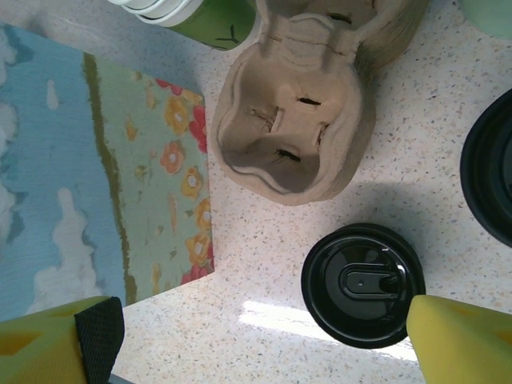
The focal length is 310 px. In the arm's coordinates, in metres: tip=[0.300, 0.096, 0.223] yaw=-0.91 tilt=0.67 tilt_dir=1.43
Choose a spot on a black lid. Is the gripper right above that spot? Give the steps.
Black lid: pixel (362, 272)
Spot straight below the gripper: (365, 241)
Gap right in the picture ≈ -0.004 m
Gap up in the picture ≈ -0.027 m
Picture right, in the arm's axes = (cos(yaw), sin(yaw)) = (cos(-0.91), sin(-0.91)) = (0.614, -0.790)
Picture up, in the arm's axes = (-sin(yaw), cos(yaw)) = (0.790, 0.614)
Move = gap right · picture right + gap up · picture up = -0.004 · (0.614, -0.790) + (-0.027) · (0.790, 0.614) = (-0.024, -0.013) m
Target = tip + move = (0.300, 0.096) + (-0.024, -0.013) = (0.276, 0.083) m
Length of the move = √((-0.024)² + (-0.013)²) = 0.027 m
Lined up (within 0.02 m)? 0.027 ≥ 0.02, so no
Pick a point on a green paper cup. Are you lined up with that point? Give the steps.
Green paper cup: pixel (219, 24)
Spot straight below the gripper: (365, 241)
Gap right in the picture ≈ -0.122 m
Gap up in the picture ≈ 0.193 m
Picture right, in the arm's axes = (cos(yaw), sin(yaw)) = (cos(-0.91), sin(-0.91)) = (0.614, -0.790)
Picture up, in the arm's axes = (-sin(yaw), cos(yaw)) = (0.790, 0.614)
Move = gap right · picture right + gap up · picture up = -0.122 · (0.614, -0.790) + 0.193 · (0.790, 0.614) = (0.078, 0.215) m
Target = tip + move = (0.300, 0.096) + (0.078, 0.215) = (0.378, 0.311) m
Length of the move = √(0.078² + 0.215²) = 0.229 m
Lined up (within 0.02 m)? 0.229 ≥ 0.02, so no
